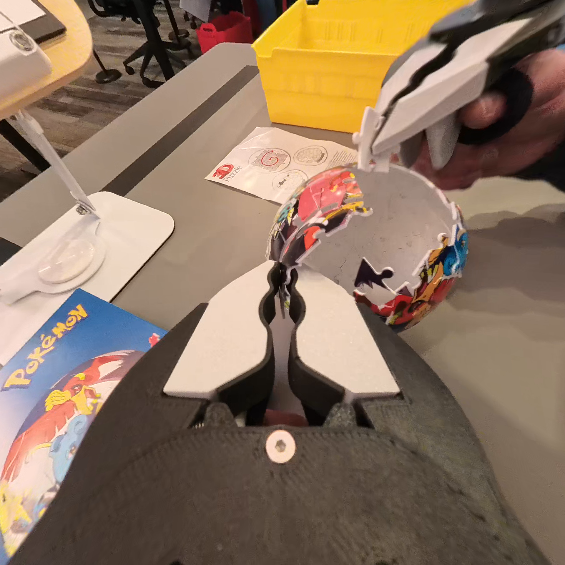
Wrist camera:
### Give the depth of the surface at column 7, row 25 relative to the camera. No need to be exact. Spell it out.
seventeen centimetres

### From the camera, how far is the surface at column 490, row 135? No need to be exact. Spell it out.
fifteen centimetres

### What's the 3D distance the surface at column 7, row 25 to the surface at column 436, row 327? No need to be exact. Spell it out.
forty-two centimetres

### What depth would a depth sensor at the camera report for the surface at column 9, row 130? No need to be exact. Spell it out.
one hundred twenty-eight centimetres

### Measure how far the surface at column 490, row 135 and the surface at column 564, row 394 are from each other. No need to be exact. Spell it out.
twenty-one centimetres

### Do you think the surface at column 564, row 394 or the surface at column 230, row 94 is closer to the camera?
the surface at column 564, row 394

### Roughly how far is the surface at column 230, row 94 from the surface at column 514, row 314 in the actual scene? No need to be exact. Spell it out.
fifty-eight centimetres

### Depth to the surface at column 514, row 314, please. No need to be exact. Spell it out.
twenty-two centimetres

